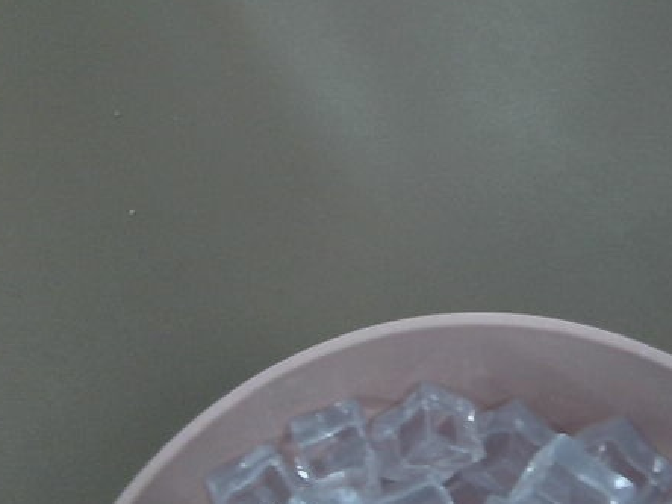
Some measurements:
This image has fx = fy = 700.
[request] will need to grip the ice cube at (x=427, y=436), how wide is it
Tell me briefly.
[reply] It's about 30 mm across.
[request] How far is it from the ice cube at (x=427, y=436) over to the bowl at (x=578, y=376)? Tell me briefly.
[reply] Somewhere around 46 mm.
